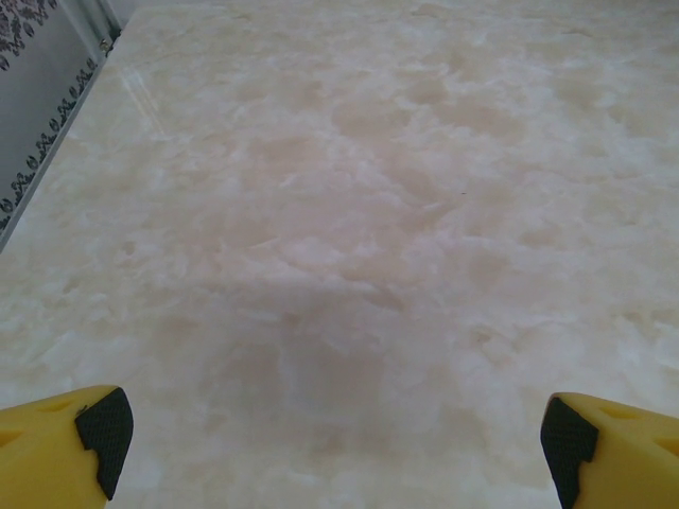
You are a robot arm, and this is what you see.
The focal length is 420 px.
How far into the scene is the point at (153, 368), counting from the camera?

269 millimetres

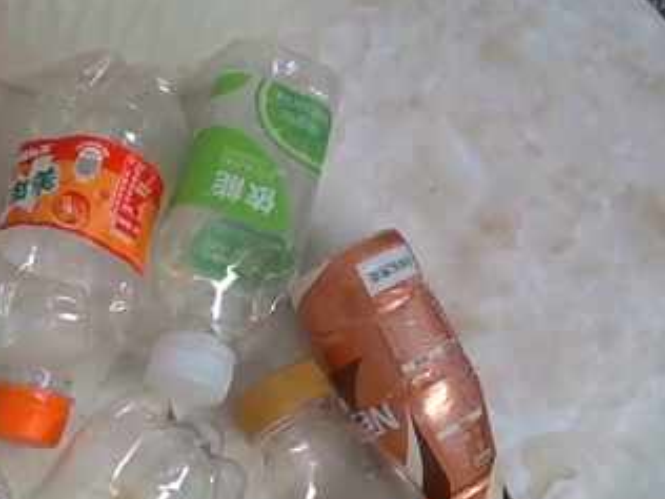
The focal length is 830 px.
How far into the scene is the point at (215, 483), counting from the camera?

295 millimetres

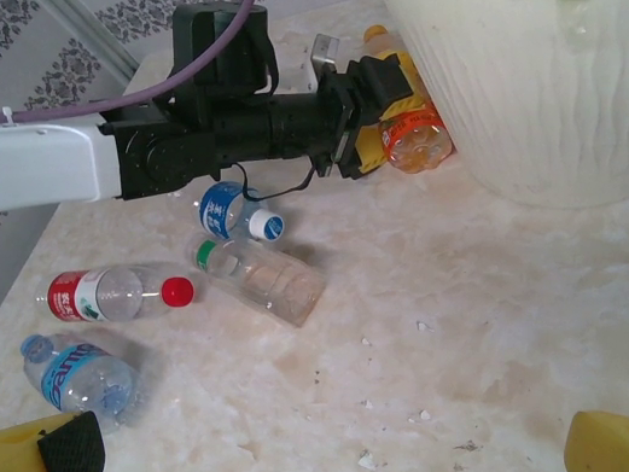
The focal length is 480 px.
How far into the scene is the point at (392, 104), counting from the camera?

417 millimetres

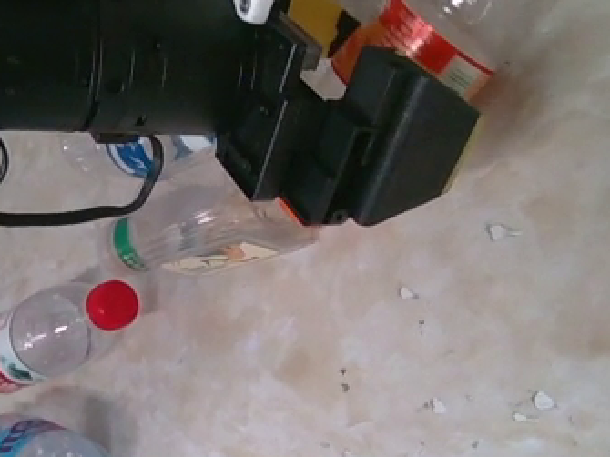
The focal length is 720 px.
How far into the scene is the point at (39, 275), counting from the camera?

639 millimetres

